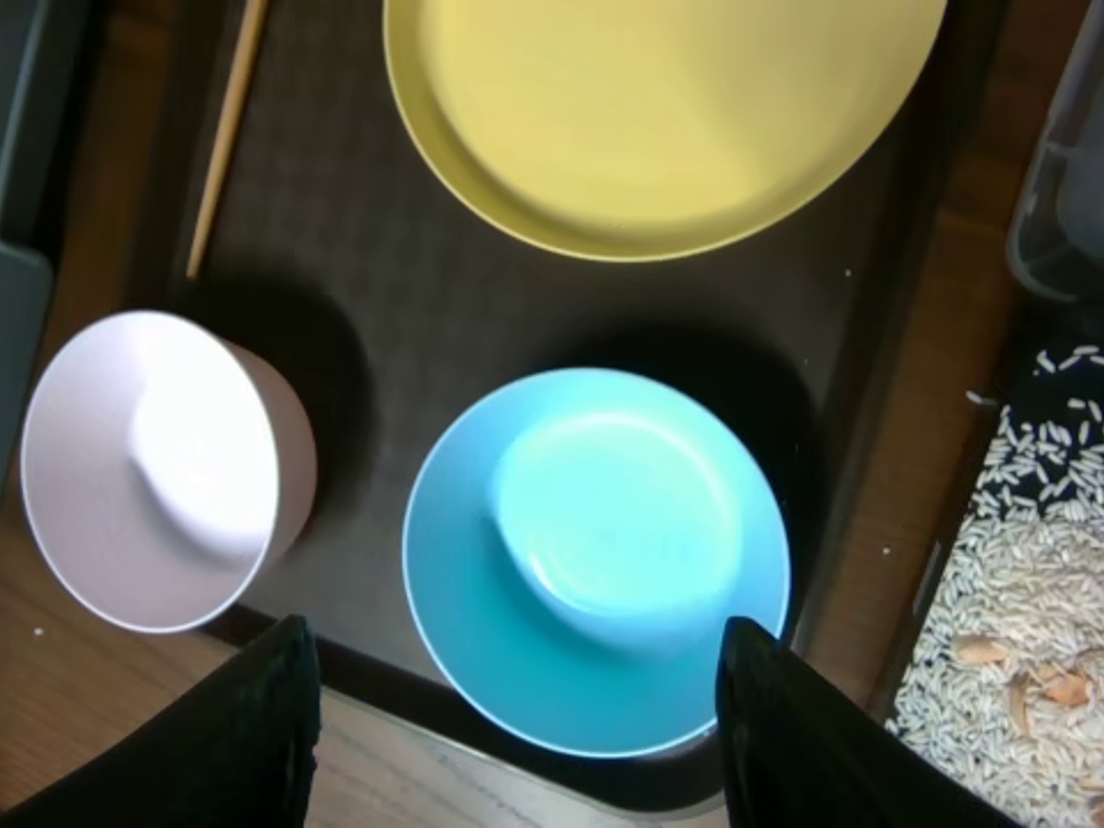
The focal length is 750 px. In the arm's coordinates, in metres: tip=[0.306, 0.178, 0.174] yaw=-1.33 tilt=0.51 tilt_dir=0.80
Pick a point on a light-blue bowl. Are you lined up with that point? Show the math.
Light-blue bowl: pixel (594, 532)
Going straight down, the gripper lands at: (651, 512)
Gap right in the picture ≈ -0.021 m
Gap up in the picture ≈ -0.008 m
Picture right, in the arm's axes = (cos(yaw), sin(yaw)) = (cos(-1.33), sin(-1.33)) = (0.238, -0.971)
Picture up, in the arm's axes = (-sin(yaw), cos(yaw)) = (0.971, 0.238)
Move = gap right * picture right + gap up * picture up = -0.021 * (0.238, -0.971) + (-0.008) * (0.971, 0.238) = (-0.013, 0.018) m
Goal = tip + move = (0.306, 0.178) + (-0.013, 0.018) = (0.293, 0.196) m
Length of the move = sqrt((-0.013)^2 + 0.018^2) = 0.022 m
Lined up (within 0.02 m)? 0.022 >= 0.02, so no
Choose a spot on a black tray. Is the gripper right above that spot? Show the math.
Black tray: pixel (394, 302)
Going straight down, the gripper lands at: (651, 512)
Gap right in the picture ≈ -0.101 m
Gap up in the picture ≈ 0.077 m
Picture right, in the arm's axes = (cos(yaw), sin(yaw)) = (cos(-1.33), sin(-1.33)) = (0.238, -0.971)
Picture up, in the arm's axes = (-sin(yaw), cos(yaw)) = (0.971, 0.238)
Move = gap right * picture right + gap up * picture up = -0.101 * (0.238, -0.971) + 0.077 * (0.971, 0.238) = (0.051, 0.116) m
Goal = tip + move = (0.306, 0.178) + (0.051, 0.116) = (0.357, 0.294) m
Length of the move = sqrt(0.051^2 + 0.116^2) = 0.127 m
Lined up (within 0.02 m)? 0.127 >= 0.02, so no
